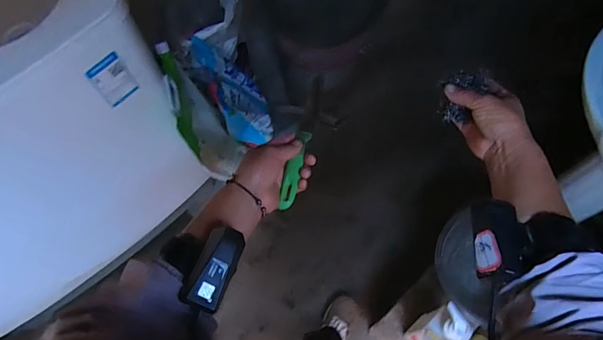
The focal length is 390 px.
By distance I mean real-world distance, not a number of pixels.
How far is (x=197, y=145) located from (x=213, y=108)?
18.8 centimetres

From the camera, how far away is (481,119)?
1.377 feet

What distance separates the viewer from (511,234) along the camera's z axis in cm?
32.9

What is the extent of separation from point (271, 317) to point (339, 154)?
0.602m

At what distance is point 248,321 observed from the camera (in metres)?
1.241

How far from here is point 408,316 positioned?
0.974m

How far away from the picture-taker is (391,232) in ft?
4.148

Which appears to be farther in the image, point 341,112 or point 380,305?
point 341,112

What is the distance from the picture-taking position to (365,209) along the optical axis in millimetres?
1320

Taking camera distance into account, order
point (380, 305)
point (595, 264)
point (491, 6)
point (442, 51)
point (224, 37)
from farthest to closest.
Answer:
point (442, 51) → point (491, 6) → point (380, 305) → point (224, 37) → point (595, 264)

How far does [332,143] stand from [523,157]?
1046 millimetres

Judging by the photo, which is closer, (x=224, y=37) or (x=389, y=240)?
(x=224, y=37)

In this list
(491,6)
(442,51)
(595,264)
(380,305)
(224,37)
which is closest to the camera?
(595,264)

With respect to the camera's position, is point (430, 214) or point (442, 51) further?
point (442, 51)

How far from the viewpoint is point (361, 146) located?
1.377m

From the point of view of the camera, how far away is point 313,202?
1.370m

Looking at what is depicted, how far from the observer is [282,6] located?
49.53 inches

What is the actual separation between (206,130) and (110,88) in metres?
0.323

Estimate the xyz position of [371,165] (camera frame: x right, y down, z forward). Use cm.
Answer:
(24.2, -1.5, 135.1)

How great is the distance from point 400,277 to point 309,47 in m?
0.808

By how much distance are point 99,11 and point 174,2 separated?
1.586ft

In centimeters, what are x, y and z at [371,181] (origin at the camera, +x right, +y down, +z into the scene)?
(24.2, 4.2, 133.8)

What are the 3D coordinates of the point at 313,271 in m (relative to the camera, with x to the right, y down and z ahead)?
(0.039, 0.338, 1.281)
